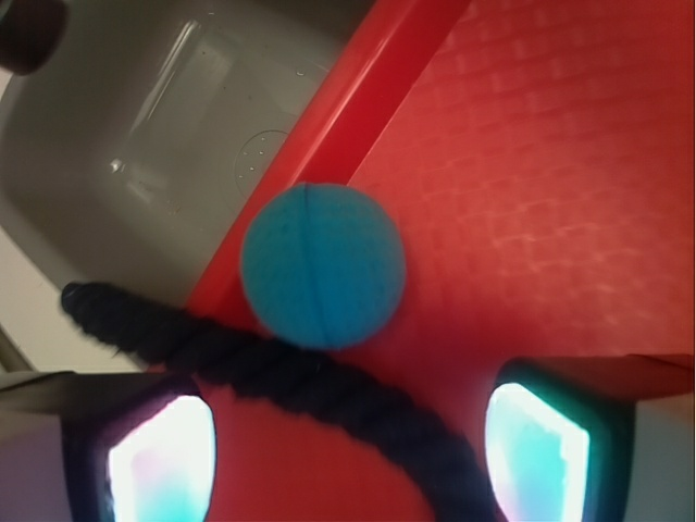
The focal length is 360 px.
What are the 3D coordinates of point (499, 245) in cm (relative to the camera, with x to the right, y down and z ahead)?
(4.8, -0.6, 10.1)

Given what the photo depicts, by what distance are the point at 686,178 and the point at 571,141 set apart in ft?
0.111

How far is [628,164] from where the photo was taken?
0.303ft

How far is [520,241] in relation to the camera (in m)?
0.100

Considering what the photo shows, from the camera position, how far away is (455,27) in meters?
0.103

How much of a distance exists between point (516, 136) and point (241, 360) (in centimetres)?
9.9

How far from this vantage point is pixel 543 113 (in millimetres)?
98

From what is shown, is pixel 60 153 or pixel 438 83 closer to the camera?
pixel 438 83

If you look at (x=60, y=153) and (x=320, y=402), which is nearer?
(x=320, y=402)

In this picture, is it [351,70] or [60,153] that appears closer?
[351,70]

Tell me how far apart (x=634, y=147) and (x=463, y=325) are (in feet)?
0.226

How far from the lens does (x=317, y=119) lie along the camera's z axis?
0.098 meters

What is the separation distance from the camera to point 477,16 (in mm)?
102

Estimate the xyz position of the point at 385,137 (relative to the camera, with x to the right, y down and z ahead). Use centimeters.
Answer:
(1.7, -3.9, 10.8)

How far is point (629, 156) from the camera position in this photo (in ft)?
0.303

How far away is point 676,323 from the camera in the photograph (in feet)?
0.292

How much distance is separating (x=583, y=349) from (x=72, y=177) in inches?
9.61

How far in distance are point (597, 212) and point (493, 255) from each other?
31 mm

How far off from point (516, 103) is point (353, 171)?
0.165 ft

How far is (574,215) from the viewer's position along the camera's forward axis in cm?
9.6

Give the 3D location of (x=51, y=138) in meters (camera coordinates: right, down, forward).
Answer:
(-0.147, -0.067, 0.177)
